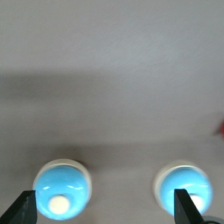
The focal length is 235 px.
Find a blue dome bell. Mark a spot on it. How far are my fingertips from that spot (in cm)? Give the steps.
Where the fingertips would meet: at (104, 193), depth ≈ 16.4 cm
Blue dome bell: at (63, 190), depth ≈ 23.1 cm
Ahead = object depth − fingertip depth = 23.1 − 16.4 = 6.7 cm
Right of the fingertips ≈ -4.6 cm
Down from the fingertips ≈ 2.2 cm
Straight-line distance = √(ahead² + right² + down²) = √(6.7² + (-4.6)² + 2.2²) = 8.4 cm
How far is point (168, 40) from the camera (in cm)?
25.5
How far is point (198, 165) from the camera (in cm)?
28.5
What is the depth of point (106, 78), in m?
0.256
